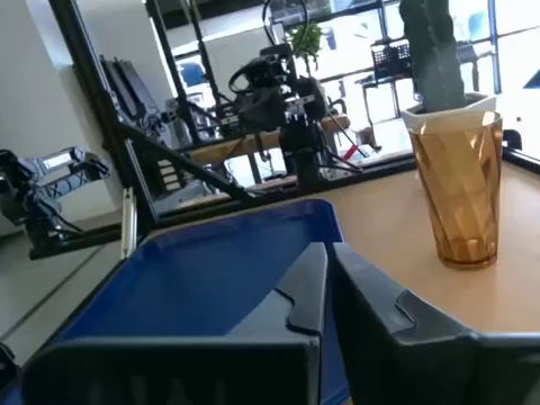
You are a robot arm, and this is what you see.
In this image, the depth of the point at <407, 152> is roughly 32.6 inches.
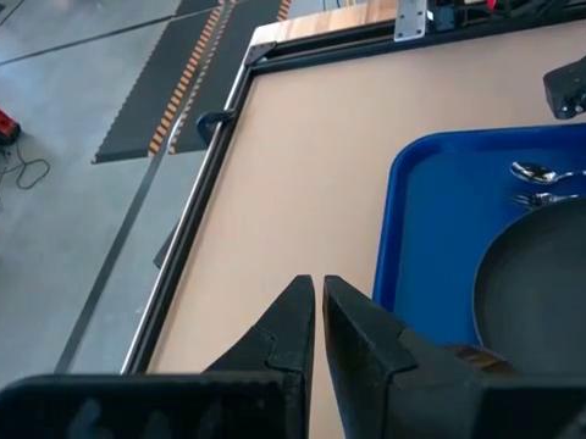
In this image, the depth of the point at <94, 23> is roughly 135.3 inches.
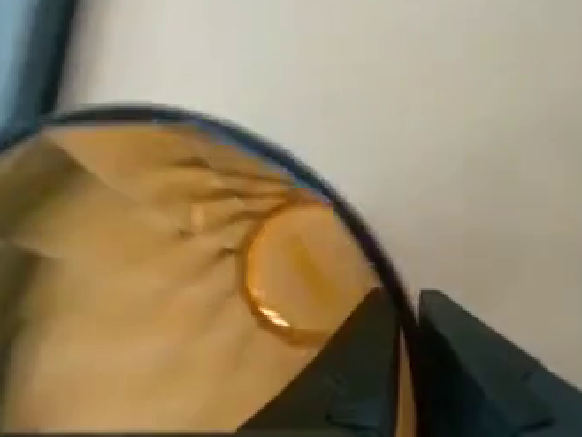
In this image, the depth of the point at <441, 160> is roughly 11.0 inches.
